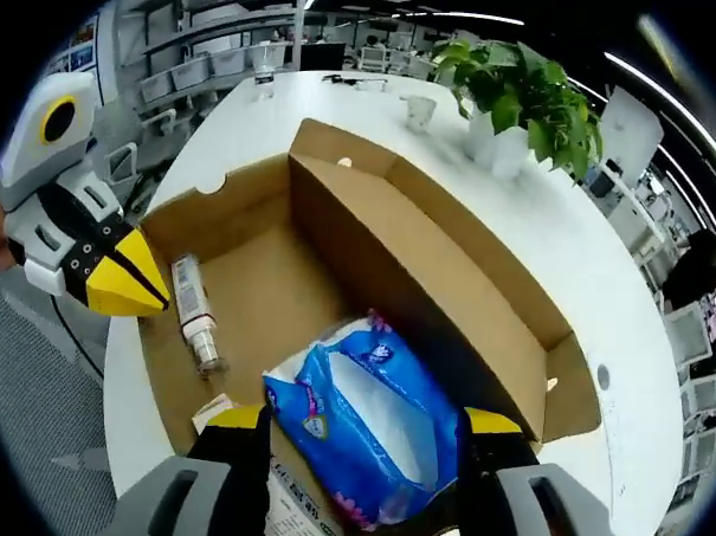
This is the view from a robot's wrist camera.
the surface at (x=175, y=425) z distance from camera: 3.2 in
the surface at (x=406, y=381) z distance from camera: 5.1 in
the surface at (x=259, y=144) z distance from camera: 15.9 in
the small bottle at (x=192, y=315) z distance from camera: 6.5 in
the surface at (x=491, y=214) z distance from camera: 13.7 in
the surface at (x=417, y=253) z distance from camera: 6.7 in
